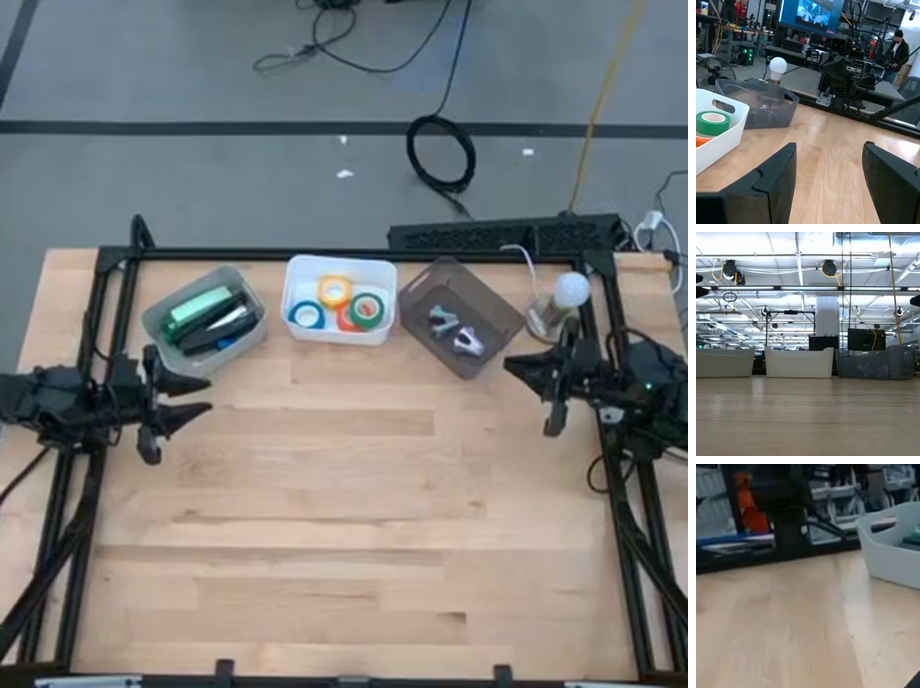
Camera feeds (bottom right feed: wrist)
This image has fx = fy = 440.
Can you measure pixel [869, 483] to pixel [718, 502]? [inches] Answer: 42.7 in.
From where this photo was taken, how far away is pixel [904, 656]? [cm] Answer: 42.7 cm.
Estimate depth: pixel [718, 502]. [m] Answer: 3.056 m.
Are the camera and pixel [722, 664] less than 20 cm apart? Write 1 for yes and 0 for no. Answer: 0
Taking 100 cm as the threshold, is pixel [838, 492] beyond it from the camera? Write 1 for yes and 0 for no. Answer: 1
